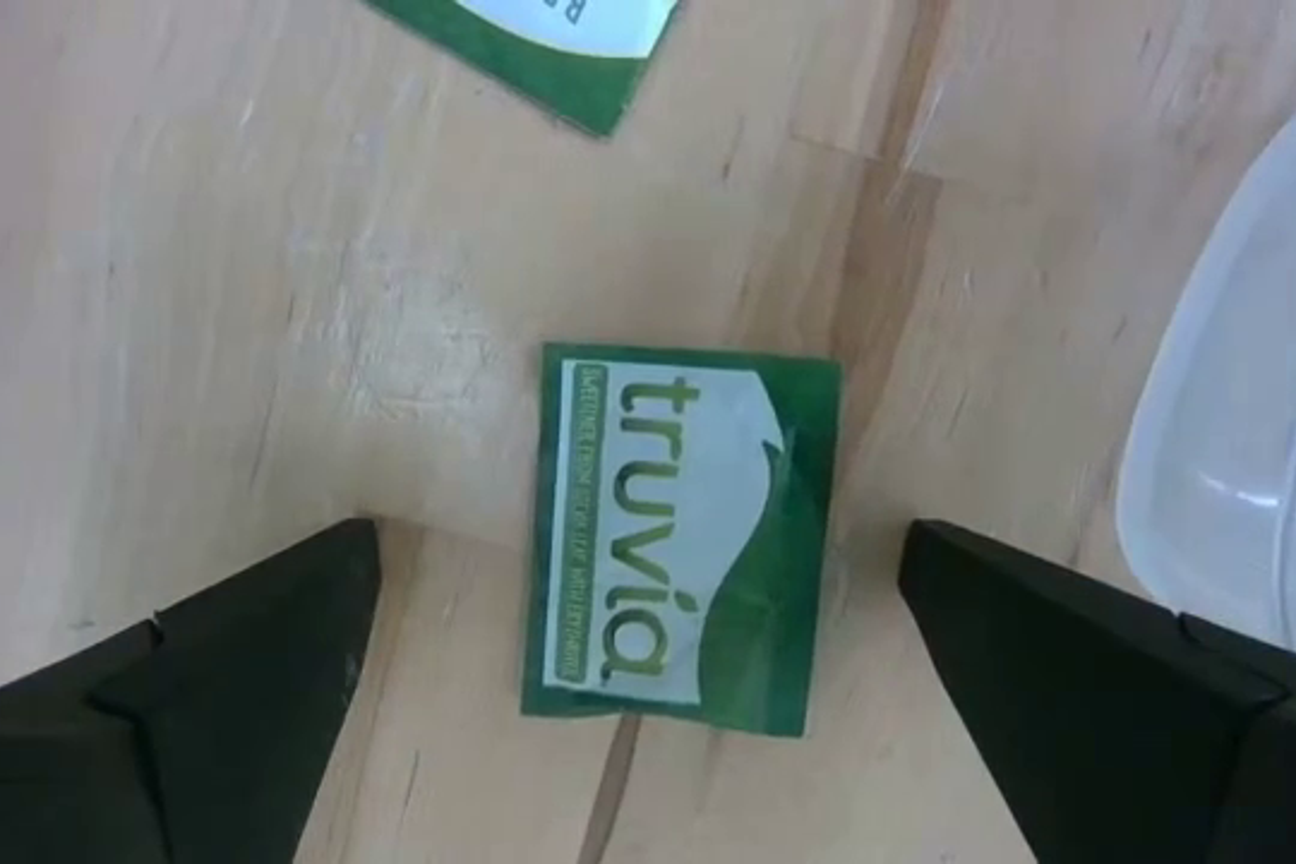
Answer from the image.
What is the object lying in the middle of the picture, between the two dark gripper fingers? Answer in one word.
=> Packet
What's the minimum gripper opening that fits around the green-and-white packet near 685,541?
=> around 40 mm
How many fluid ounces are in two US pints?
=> Two US pints contain 32 US fluid ounces.
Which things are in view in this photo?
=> Two green-and-white packets, part of a white plastic container and two black gripper fingers are in view on a wooden surface.
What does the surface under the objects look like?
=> It is pale wood with visible grain, darker streaks and board seams.
